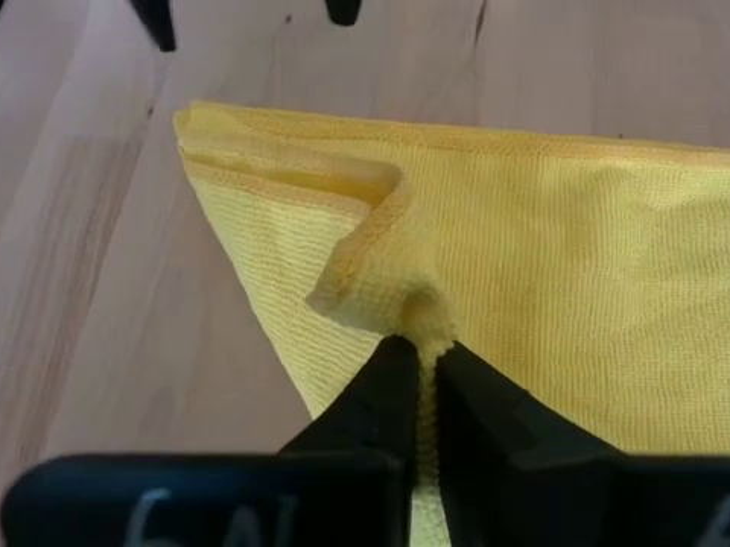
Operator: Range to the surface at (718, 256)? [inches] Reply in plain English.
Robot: From where the picture was taken, the surface at (718, 256) is about 7.0 inches away.
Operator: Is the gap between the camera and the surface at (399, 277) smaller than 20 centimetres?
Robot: Yes
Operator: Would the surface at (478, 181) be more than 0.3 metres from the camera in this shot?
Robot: No
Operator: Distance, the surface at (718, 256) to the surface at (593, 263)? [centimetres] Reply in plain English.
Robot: Between the surface at (718, 256) and the surface at (593, 263), the distance is 4.6 centimetres.
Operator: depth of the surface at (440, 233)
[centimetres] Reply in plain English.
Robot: The surface at (440, 233) sits 18.5 centimetres from the camera.
